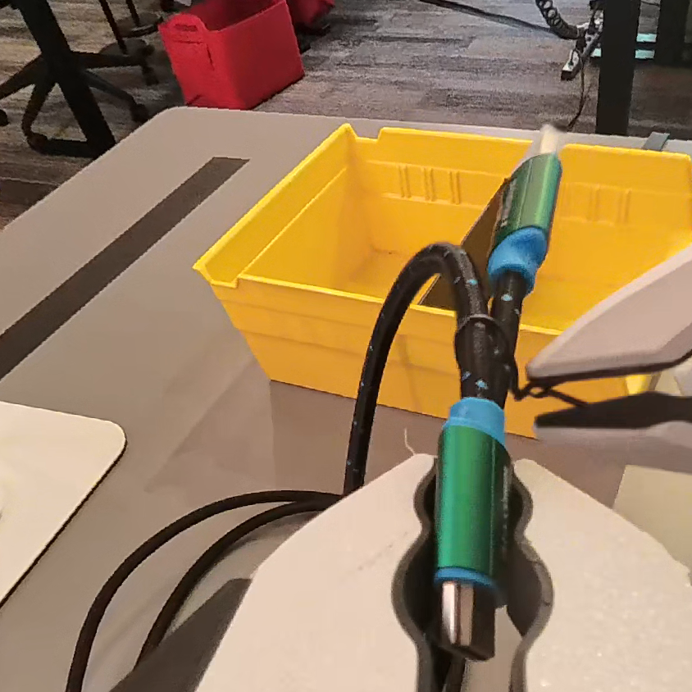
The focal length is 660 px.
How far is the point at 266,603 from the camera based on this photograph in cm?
8.7

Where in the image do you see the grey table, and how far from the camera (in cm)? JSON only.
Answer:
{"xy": [200, 397], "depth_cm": 54.7}

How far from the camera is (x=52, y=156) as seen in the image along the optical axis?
2980 mm

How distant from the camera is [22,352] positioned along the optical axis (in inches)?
25.32

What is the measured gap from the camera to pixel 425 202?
0.607 m

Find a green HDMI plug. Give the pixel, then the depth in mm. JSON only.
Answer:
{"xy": [469, 542], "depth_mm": 93}

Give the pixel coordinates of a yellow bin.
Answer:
[285, 278]

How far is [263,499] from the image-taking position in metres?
0.423

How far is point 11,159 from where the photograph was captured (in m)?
3.026
